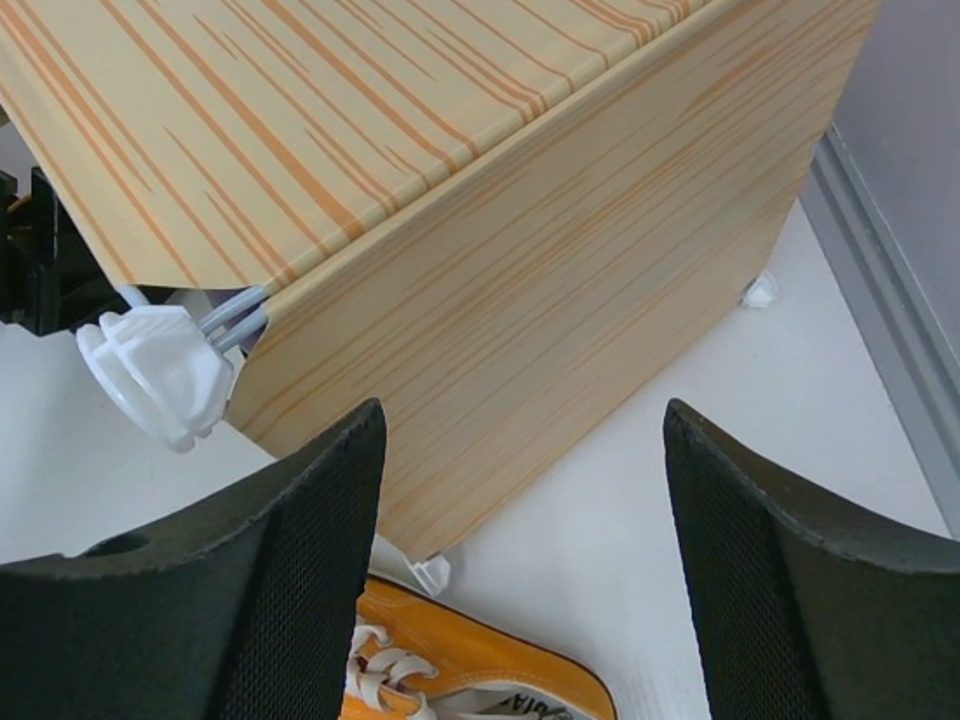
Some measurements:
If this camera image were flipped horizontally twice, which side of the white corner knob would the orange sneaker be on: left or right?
right
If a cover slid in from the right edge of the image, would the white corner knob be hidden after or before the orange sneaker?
after
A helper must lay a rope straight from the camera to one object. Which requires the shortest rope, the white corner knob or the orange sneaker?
the white corner knob
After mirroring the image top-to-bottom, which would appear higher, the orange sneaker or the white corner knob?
the orange sneaker
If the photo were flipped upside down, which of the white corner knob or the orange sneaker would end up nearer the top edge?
the orange sneaker
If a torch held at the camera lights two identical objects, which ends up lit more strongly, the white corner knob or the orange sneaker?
the white corner knob
